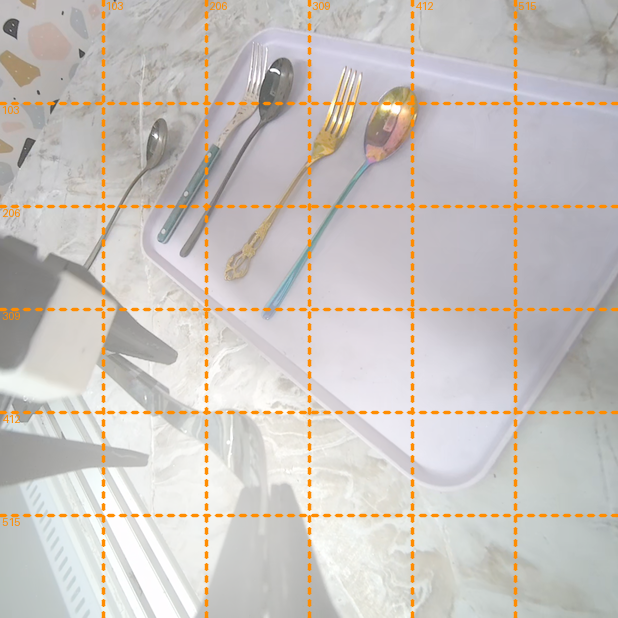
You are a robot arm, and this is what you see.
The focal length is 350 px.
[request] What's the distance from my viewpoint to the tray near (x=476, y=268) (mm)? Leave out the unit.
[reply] 245
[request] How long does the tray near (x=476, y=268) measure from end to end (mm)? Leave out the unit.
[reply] 393
